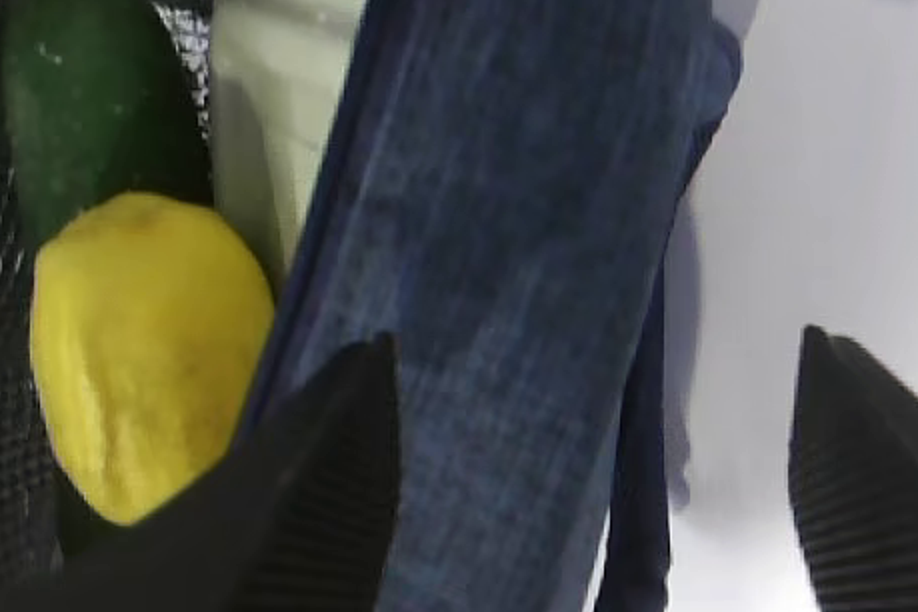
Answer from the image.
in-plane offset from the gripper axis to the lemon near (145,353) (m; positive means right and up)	-0.082, -0.030
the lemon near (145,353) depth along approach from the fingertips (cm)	5.9
